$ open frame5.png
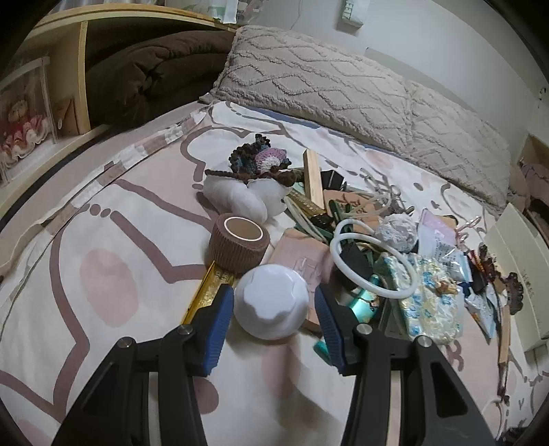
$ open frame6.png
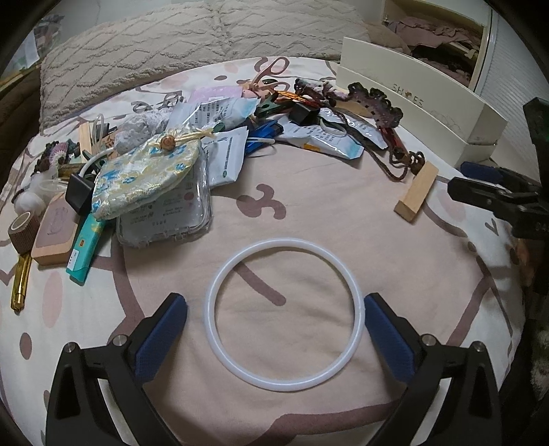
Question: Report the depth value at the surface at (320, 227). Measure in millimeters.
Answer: 131 mm

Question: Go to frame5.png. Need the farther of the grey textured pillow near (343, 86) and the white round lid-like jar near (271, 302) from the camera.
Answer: the grey textured pillow

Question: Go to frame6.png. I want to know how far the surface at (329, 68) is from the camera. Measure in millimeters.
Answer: 374 mm

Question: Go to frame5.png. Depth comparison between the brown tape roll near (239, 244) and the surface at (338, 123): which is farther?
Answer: the surface at (338, 123)

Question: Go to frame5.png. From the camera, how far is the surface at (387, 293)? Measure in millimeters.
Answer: 122 mm

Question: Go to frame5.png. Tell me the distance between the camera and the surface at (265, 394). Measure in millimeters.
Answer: 99 mm

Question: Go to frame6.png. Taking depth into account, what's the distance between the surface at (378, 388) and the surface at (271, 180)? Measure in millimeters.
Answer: 152 mm

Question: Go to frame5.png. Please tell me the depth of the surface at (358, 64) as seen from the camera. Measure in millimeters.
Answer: 480 mm

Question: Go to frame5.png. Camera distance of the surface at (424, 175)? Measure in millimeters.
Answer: 372 mm

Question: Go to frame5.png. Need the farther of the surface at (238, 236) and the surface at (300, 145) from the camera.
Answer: the surface at (300, 145)

